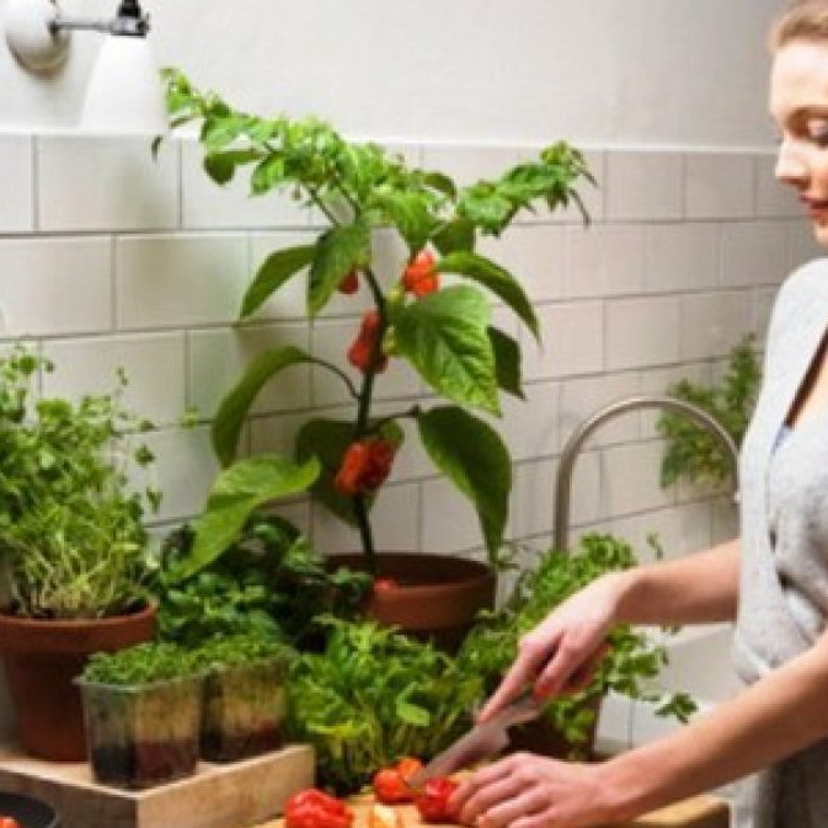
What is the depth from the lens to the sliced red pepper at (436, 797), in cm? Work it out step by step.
Edge pixels: (440, 778), (440, 824)
Actual size parallel to the image plane ≈ 4.4 cm
Size in the image = 824 - 778 = 46 px
Focal length ≈ 2220 px
Distance = focal length · actual size / size in the image = 2220 · 4.4 / 46 = 212.3 cm
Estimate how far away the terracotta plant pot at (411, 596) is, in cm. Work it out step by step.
Edge pixels: (327, 559), (492, 604)
Actual size parallel to the image plane ≈ 18.7 cm
Size in the image = √((492 - 327)² + (604 - 559)²) = 171 px
Distance = focal length · actual size / size in the image = 2220 · 18.7 / 171 = 242.8 cm
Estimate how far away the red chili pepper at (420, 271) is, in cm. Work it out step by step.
Edge pixels: (421, 251), (420, 297)
Actual size parallel to the image plane ≈ 5.0 cm
Size in the image = √((421 - 420)² + (297 - 251)²) = 46 px
Distance = focal length · actual size / size in the image = 2220 · 5.0 / 46 = 241.3 cm
